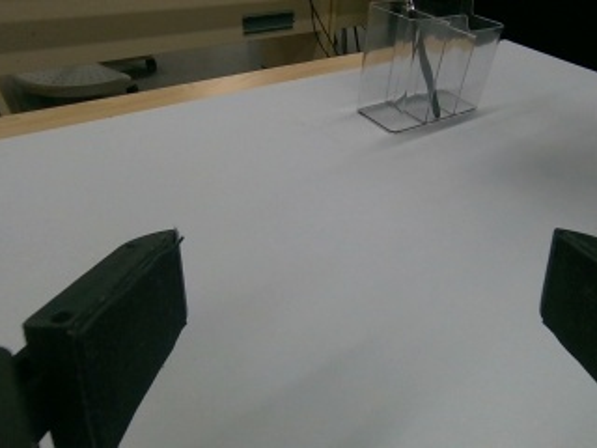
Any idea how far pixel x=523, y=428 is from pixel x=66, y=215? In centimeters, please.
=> 29.2
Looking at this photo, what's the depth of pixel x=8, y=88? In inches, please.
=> 51.4
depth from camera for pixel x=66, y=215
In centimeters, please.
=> 27.9
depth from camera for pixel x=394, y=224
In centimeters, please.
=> 27.9
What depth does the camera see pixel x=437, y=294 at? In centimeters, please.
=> 23.2
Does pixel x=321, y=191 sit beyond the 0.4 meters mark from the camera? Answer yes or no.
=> no
